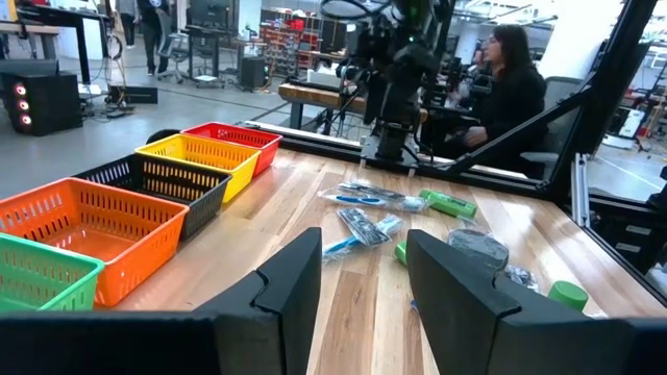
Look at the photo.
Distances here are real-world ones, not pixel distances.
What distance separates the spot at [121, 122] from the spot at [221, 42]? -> 5.0 ft
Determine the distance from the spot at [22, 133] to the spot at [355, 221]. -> 12.2 ft
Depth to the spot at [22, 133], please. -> 9.6 ft
